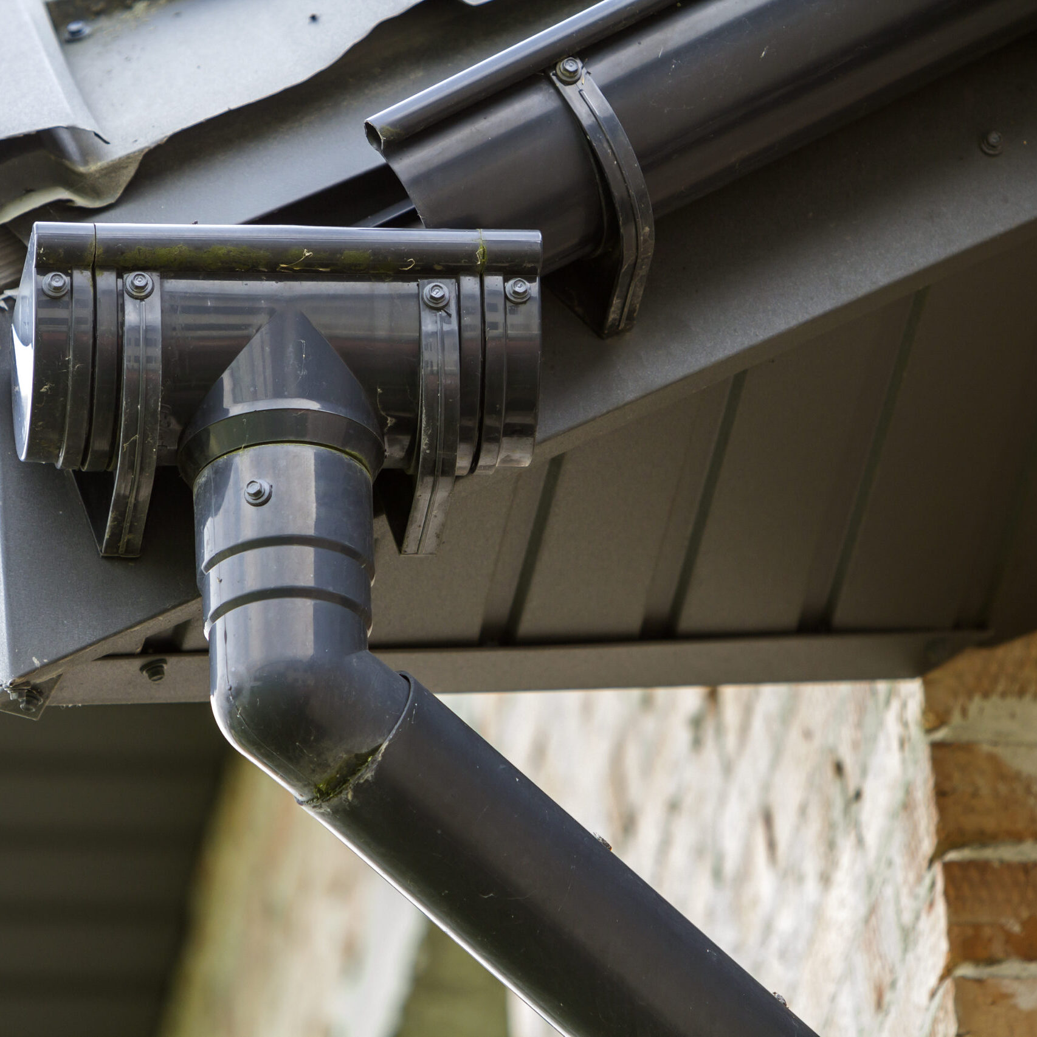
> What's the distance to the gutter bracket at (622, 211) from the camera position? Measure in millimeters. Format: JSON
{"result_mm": 1284}
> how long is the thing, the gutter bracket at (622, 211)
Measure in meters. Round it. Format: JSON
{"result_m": 0.15}
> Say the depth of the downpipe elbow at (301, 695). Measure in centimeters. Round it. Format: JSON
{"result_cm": 115}
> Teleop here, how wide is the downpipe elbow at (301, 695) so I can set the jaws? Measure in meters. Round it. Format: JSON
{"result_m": 0.10}
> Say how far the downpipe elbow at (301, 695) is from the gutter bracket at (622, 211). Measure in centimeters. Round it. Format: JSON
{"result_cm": 33}
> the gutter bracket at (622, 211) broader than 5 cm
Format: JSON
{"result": false}
